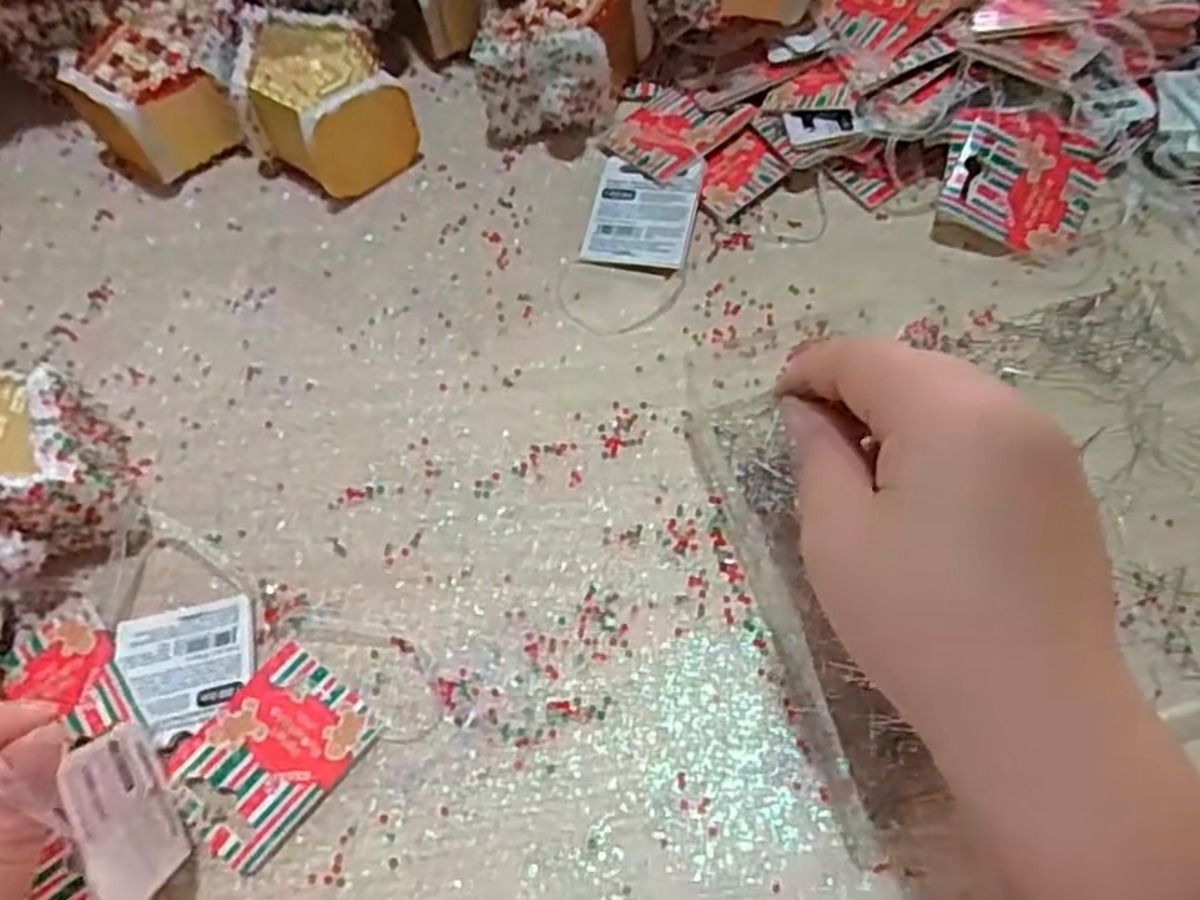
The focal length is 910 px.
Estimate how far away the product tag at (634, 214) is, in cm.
39.1
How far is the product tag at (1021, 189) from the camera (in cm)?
38.0
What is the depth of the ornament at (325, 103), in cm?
40.0
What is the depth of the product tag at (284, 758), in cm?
29.0
